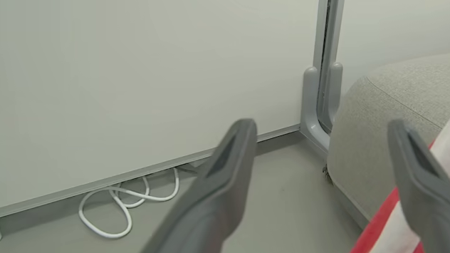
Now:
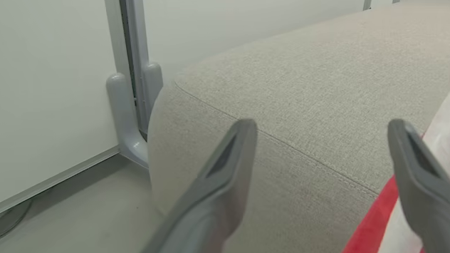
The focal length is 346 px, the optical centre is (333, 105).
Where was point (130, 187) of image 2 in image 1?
[301, 160]
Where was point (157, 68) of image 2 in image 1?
[340, 68]
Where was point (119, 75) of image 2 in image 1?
[314, 69]
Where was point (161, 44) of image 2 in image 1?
[347, 48]
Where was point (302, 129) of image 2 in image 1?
out of view
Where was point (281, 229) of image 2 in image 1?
hidden
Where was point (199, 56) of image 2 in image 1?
[372, 63]
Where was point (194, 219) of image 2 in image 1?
on the gripper
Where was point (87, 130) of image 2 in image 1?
[283, 107]
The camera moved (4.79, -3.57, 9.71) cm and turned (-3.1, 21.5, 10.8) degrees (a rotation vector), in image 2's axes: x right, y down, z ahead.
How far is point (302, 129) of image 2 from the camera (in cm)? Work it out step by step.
Match in image 1: out of view, so can't triangulate
Depth: about 39.6 cm
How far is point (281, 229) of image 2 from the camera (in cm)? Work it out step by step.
Match in image 1: hidden, so can't triangulate
Depth: about 39.0 cm
